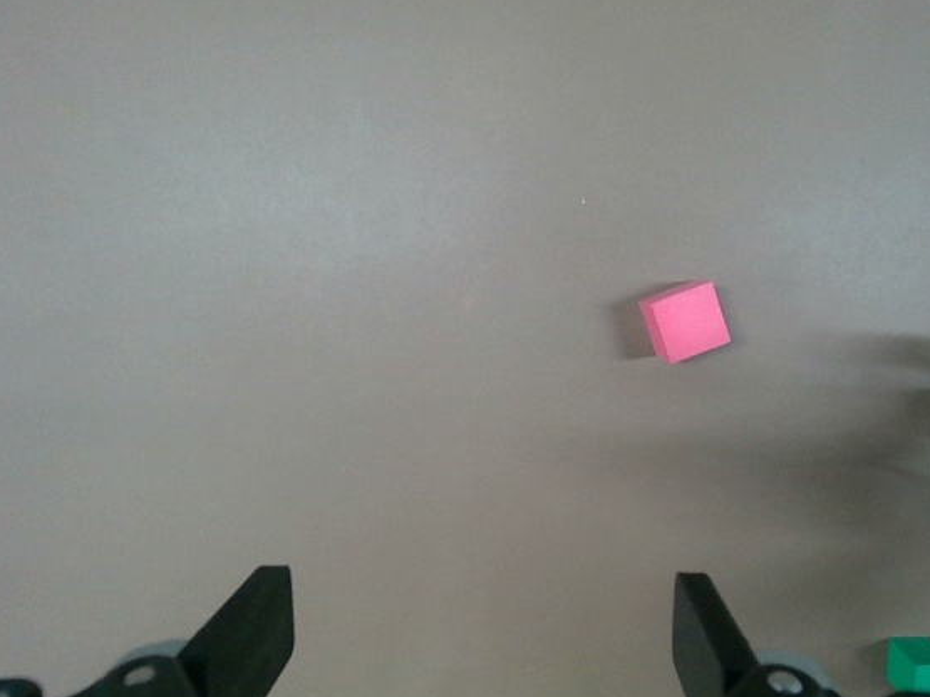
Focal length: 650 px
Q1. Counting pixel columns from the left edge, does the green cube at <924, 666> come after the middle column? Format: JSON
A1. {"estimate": "yes"}

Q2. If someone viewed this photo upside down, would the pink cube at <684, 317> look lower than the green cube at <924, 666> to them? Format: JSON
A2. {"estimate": "yes"}

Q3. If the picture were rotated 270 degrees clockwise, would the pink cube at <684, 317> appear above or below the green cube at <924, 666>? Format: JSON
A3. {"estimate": "below"}

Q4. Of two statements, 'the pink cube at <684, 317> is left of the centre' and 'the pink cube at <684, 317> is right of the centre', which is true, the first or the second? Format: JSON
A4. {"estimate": "the second"}

